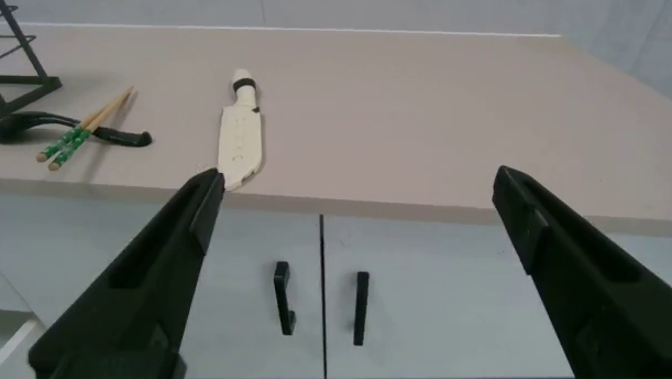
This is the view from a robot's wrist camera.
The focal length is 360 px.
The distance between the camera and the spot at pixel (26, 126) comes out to 37.0 centimetres.
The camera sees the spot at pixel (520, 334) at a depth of 46.2 centimetres.
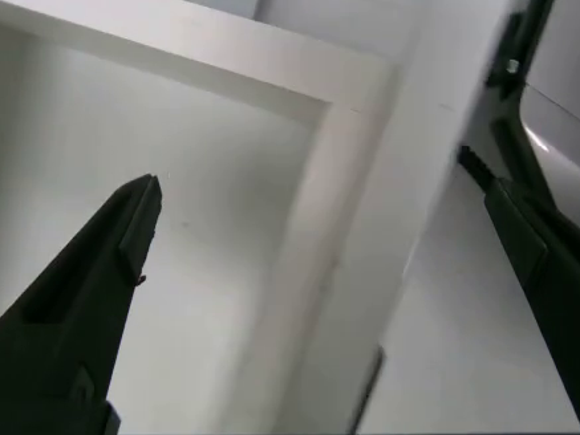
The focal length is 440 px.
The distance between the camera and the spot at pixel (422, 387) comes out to 63.9 centimetres.
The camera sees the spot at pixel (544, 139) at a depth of 39.4 centimetres.
